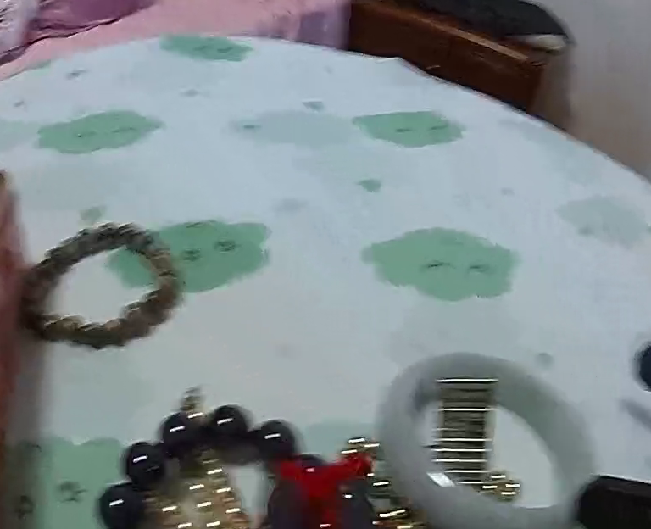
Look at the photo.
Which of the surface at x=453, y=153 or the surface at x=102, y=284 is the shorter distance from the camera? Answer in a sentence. Comparing the surface at x=453, y=153 and the surface at x=102, y=284, the smaller distance from the camera belongs to the surface at x=102, y=284.
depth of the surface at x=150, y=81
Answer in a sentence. The surface at x=150, y=81 appears at a camera distance of 31 cm.
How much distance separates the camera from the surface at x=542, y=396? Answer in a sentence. In this image, the depth of the surface at x=542, y=396 is roughly 16 cm.
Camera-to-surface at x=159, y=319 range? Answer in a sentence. The range from the camera to the surface at x=159, y=319 is 18 cm.
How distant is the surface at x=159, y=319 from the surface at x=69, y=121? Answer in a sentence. The Euclidean distance from the surface at x=69, y=121 to the surface at x=159, y=319 measures 16 cm.
